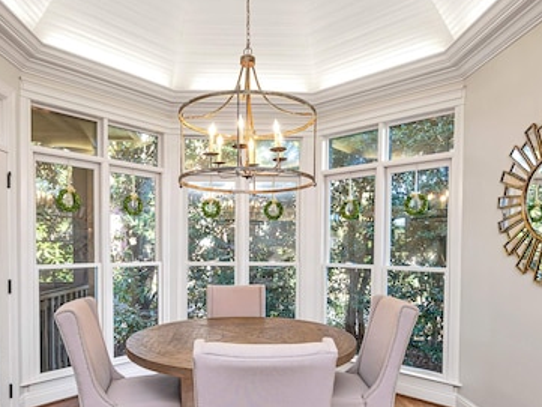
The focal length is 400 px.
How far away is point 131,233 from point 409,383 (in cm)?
294

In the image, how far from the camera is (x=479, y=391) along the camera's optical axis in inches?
109

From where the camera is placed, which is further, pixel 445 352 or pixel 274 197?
pixel 274 197

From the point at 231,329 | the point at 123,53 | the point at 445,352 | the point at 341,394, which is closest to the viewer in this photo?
the point at 341,394

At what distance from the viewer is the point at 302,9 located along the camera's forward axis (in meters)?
3.80

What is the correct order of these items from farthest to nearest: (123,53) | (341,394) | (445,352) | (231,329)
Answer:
(123,53)
(445,352)
(231,329)
(341,394)

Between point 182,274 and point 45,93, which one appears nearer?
point 45,93

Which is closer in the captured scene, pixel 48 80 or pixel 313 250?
pixel 48 80

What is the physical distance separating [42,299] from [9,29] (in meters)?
1.99

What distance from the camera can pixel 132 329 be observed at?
3.80 metres

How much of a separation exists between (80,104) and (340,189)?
2.49 m

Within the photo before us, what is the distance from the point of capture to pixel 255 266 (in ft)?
13.7

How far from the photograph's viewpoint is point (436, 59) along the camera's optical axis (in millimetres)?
3280

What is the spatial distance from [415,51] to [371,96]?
0.50 metres

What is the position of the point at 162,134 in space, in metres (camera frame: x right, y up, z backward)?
(-1.09, 0.67, -4.17)

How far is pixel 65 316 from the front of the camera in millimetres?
1930

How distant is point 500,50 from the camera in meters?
2.85

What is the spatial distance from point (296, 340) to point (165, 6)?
3078 millimetres

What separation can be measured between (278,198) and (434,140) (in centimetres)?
159

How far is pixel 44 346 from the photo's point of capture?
10.5 feet

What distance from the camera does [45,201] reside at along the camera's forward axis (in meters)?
3.33

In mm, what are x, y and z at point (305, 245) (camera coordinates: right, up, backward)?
(362, -458, -4060)

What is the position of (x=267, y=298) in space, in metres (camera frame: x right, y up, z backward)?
(-0.03, -1.03, -4.14)
